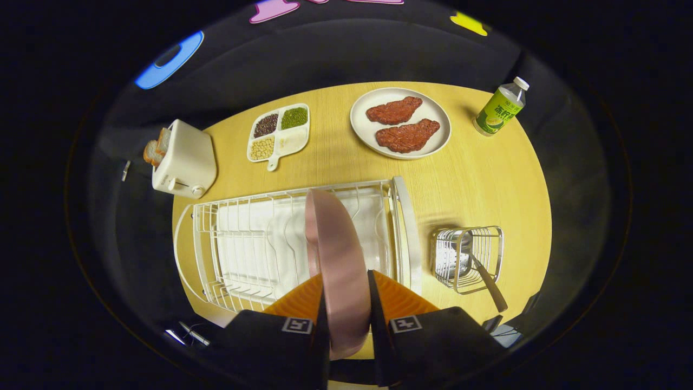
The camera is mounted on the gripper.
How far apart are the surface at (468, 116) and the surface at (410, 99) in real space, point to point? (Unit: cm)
15.3

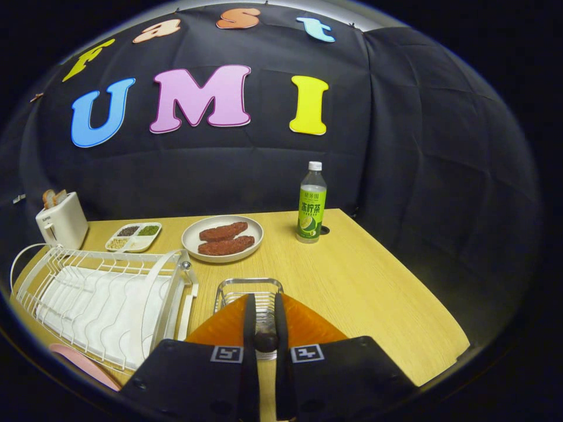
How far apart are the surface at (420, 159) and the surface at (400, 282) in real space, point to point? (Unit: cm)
58.1

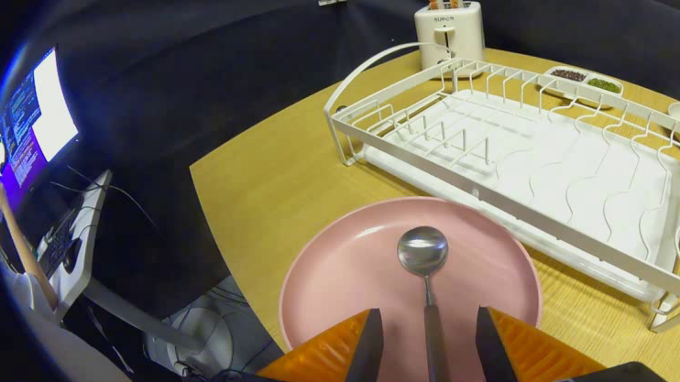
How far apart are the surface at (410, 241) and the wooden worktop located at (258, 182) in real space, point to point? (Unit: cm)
25.9

